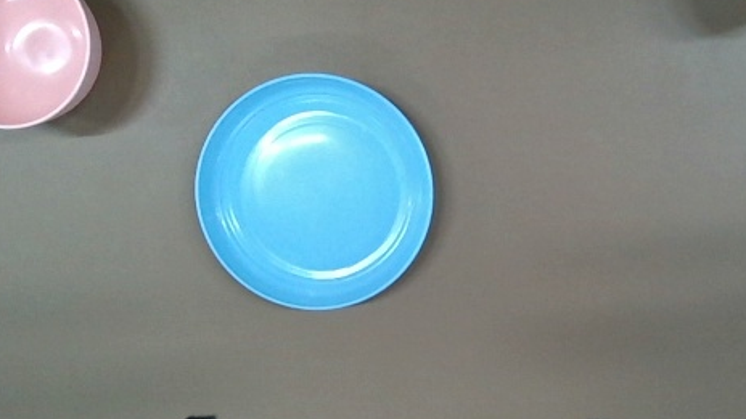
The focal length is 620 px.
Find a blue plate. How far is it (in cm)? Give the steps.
Location: (315, 191)
Edge pixels: (195, 191), (434, 191)
Span in pixels = 434 - 195 = 239 px
Physical span ≈ 20.3 cm
Depth = focal length × physical span / span in pixels = 620 × 20.3 / 239 = 52.7 cm
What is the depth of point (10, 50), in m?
0.513
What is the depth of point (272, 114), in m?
0.528
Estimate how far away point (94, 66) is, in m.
0.496
